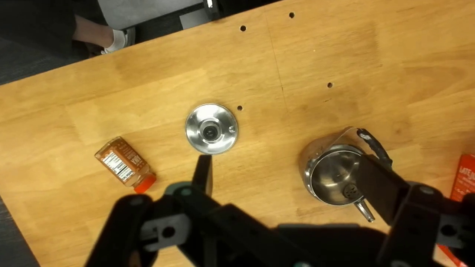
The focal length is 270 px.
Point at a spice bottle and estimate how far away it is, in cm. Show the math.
Position in the image: (117, 156)
Endpoints: (105, 144), (149, 187)
Size in pixels = √((149 - 105)² + (187 - 144)²) = 62 px
Real size ≈ 10.9 cm
Distance = focal length · real size / size in pixels = 270 · 10.9 / 62 = 47.5 cm
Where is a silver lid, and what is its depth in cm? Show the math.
Position in the image: (212, 123)
Endpoints: (185, 129), (237, 129)
Size in pixels = 237 - 185 = 52 px
Real size ≈ 9.4 cm
Distance = focal length · real size / size in pixels = 270 · 9.4 / 52 = 48.8 cm
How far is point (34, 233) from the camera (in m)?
0.59
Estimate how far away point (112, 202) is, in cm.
55.8
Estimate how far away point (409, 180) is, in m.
0.51
